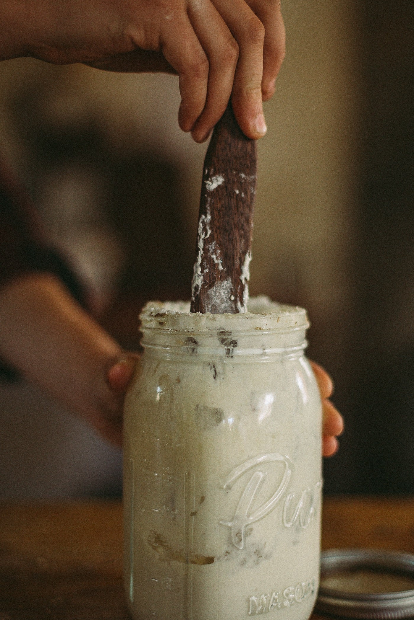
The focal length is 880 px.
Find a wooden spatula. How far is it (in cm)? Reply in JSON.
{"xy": [226, 221], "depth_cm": 44.5}
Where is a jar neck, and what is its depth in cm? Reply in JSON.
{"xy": [224, 331], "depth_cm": 43.0}
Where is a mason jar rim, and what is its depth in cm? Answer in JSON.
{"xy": [214, 323], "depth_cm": 42.9}
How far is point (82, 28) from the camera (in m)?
0.438
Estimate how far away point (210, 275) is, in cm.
44.6
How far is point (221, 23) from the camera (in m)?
0.431
